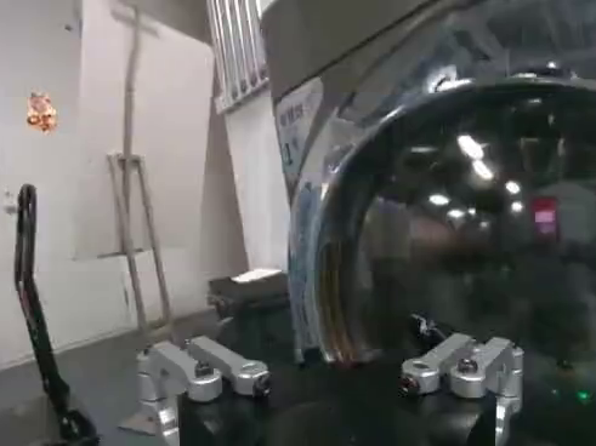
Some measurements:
In the comparison between the surface at (52, 412) and the surface at (12, 46), the closer to the camera is the surface at (52, 412).
The surface at (34, 133) is at a depth of 3.07 metres.
Taking depth into account, the surface at (361, 217) and the surface at (440, 63) are 0.22 metres apart.
As the crow flies, the surface at (52, 412) to the surface at (455, 23) is 1.60 metres.
The distance from the camera to the surface at (6, 342) exceeds that to the surface at (361, 217) by 2.38 metres.
Between the surface at (12, 46) and the surface at (6, 342), the distance is 2.18 metres.
The camera is separated from the surface at (440, 63) by 0.39 metres.
